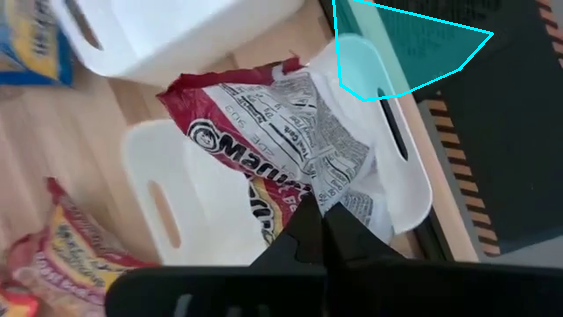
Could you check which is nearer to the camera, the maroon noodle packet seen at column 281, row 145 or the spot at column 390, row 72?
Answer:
The maroon noodle packet seen at column 281, row 145
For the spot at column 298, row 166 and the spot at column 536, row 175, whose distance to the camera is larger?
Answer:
The spot at column 536, row 175
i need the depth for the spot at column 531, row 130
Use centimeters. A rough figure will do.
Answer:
Roughly 86 centimetres
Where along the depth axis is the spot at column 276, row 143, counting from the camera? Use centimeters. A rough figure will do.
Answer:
Roughly 10 centimetres
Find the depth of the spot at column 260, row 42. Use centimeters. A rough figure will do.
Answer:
Roughly 27 centimetres
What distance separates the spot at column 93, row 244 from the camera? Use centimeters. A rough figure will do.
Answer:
Roughly 25 centimetres
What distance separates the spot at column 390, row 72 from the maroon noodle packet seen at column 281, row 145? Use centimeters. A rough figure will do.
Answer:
Roughly 19 centimetres
